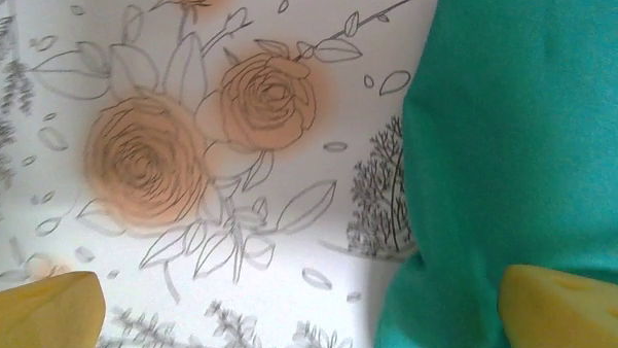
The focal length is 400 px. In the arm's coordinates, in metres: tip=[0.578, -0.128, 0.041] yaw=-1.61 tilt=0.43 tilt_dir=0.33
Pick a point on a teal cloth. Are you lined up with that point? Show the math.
Teal cloth: pixel (511, 105)
Going straight down, the gripper lands at: (309, 260)
Gap right in the image ≈ 0.049 m
Gap up in the image ≈ 0.042 m
Image right, in the arm's axes = (cos(yaw), sin(yaw)) = (cos(-1.61), sin(-1.61)) = (-0.039, -0.999)
Image up, in the arm's axes = (-sin(yaw), cos(yaw)) = (0.999, -0.039)
Move = gap right · image right + gap up · image up = 0.049 · (-0.039, -0.999) + 0.042 · (0.999, -0.039) = (0.040, -0.051) m
Target = tip + move = (0.578, -0.128) + (0.040, -0.051) = (0.618, -0.179) m
Length of the move = √(0.040² + (-0.051)²) = 0.065 m
Lined up (within 0.02 m)? 0.065 ≥ 0.02, so no
